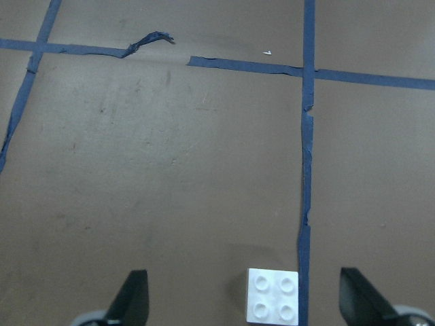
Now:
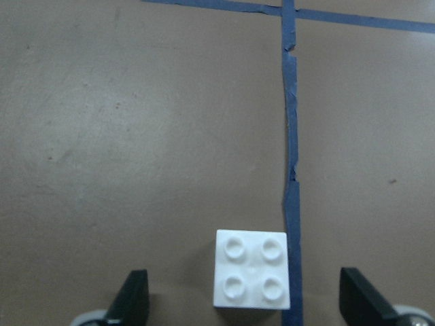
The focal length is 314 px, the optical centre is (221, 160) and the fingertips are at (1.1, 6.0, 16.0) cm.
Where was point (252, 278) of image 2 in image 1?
[273, 305]
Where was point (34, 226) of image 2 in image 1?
[120, 257]
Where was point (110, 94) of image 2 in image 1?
[166, 151]
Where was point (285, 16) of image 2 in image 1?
[305, 77]
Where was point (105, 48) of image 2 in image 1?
[161, 110]
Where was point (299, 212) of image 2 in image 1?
[309, 251]
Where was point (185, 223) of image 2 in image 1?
[225, 256]
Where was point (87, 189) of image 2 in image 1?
[155, 229]
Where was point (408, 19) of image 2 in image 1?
[413, 76]
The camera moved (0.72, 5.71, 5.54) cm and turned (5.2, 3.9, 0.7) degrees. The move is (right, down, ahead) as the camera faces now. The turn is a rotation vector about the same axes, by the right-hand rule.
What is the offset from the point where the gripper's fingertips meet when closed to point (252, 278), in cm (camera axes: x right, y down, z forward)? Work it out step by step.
Match in image 1: (273, 305)
Lens distortion: small
With the camera's turn undone = (273, 305) rotated by (-5.2, -3.9, -0.7) degrees = (255, 339)
Parallax in y = 339 - 278 = 61 px
Pixels from centre = 339 - 160 = 179 px
Depth = (focal length × move down - pixels from centre × move ahead) / parallax = (314 × 5.71 - 179 × 5.54) / 61 = (1792.94 - 991.66) / 61 = 801.28 / 61 = 13.1 cm
Right of the camera = (x - centre x) × depth / focal length = (252 - 221) × 13.1 / 314 = 1.3 cm
Down from the camera = (y - centre y) × depth / focal length = (278 - 160) × 13.1 / 314 = 4.9 cm
Offset = (right, down, depth) - fingertips = (1.3, 4.9, 13.1) - (1.1, 6.0, 16.0) = (0.2, -1.1, -2.9) cm
Between the fingers? maybe
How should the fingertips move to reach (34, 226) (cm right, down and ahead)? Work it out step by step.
Match in image 1: (120, 257)
Lens distortion: small
With the camera's turn undone = (120, 257) rotated by (-5.2, -3.9, -0.7) degrees = (93, 294)
Parallax in y = 294 - 226 = 68 px
Pixels from centre = 294 - 160 = 134 px
Depth = (focal length × move down - pixels from centre × move ahead) / parallax = (314 × 5.71 - 134 × 5.54) / 68 = (1792.94 - 742.36) / 68 = 1050.58 / 68 = 15.4 cm
Right of the camera = (x - centre x) × depth / focal length = (34 - 221) × 15.4 / 314 = -9.2 cm
Down from the camera = (y - centre y) × depth / focal length = (226 - 160) × 15.4 / 314 = 3.2 cm
Offset = (right, down, depth) - fingertips = (-9.2, 3.2, 15.4) - (1.1, 6.0, 16.0) = (-10.3, -2.8, -0.6) cm
Between the fingers? no
